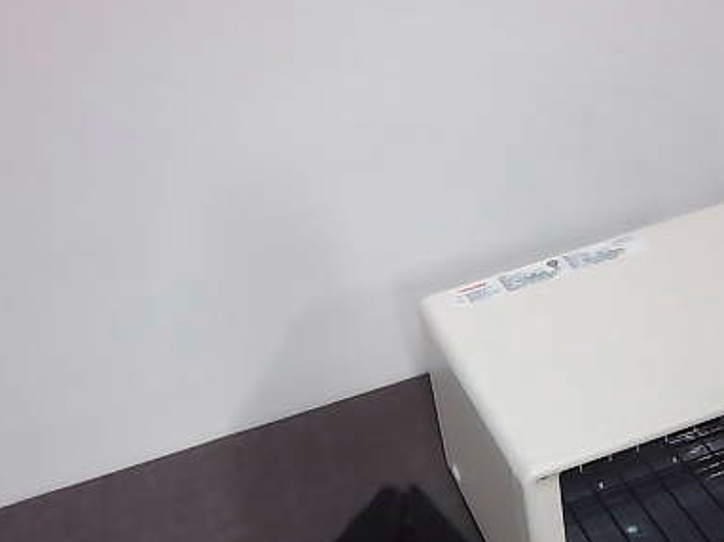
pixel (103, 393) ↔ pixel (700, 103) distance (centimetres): 63.8
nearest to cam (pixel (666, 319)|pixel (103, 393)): pixel (666, 319)
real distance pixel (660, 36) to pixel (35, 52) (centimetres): 53.2
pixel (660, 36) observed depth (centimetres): 79.4
